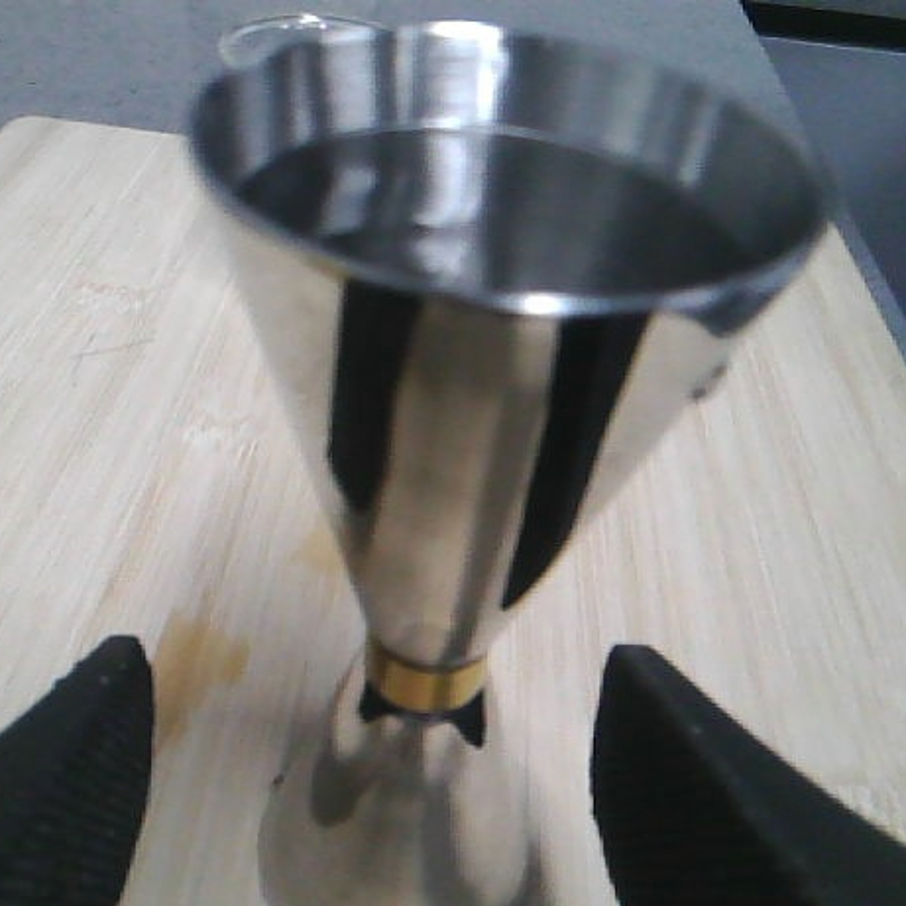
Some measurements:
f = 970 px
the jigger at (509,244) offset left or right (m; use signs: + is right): 0.013
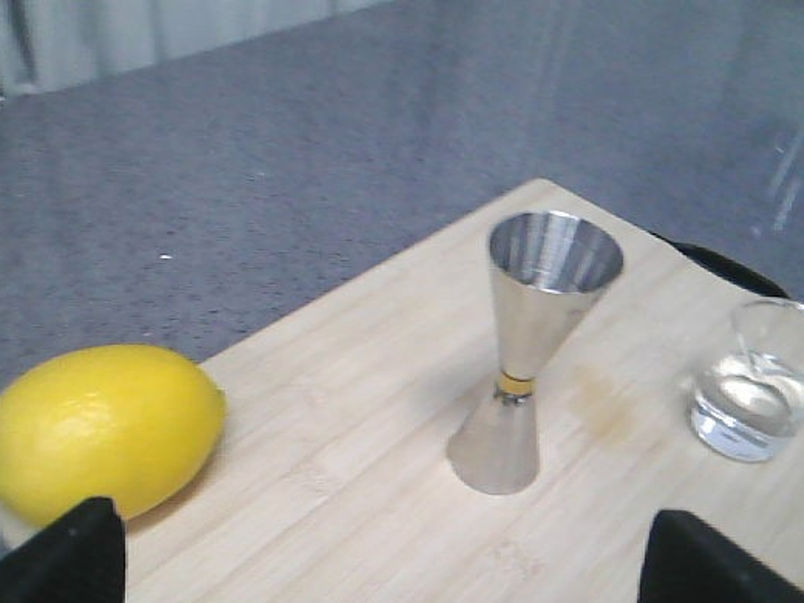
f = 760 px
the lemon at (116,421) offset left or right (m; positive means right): -0.090
